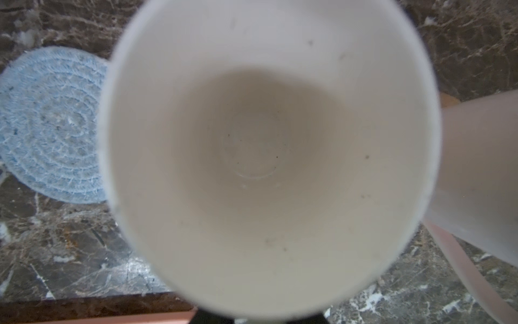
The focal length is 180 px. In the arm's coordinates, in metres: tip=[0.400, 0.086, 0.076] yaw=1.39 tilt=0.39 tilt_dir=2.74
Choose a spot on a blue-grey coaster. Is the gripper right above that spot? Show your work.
Blue-grey coaster: pixel (51, 82)
Going straight down, the gripper lands at: (252, 216)
Gap right in the image: about -0.143 m
Gap up in the image: about 0.098 m
Image right, in the arm's axes = (cos(yaw), sin(yaw)) = (cos(1.39), sin(1.39)) = (0.180, 0.984)
Image up, in the arm's axes = (-sin(yaw), cos(yaw)) = (-0.984, 0.180)
Move = gap right * image right + gap up * image up = -0.143 * (0.180, 0.984) + 0.098 * (-0.984, 0.180) = (-0.122, -0.123) m
Goal = tip + move = (0.400, 0.086) + (-0.122, -0.123) = (0.278, -0.037) m
Distance to move = sqrt((-0.122)^2 + (-0.123)^2) = 0.173 m
Lined up (within 0.02 m)? 0.173 >= 0.02, so no
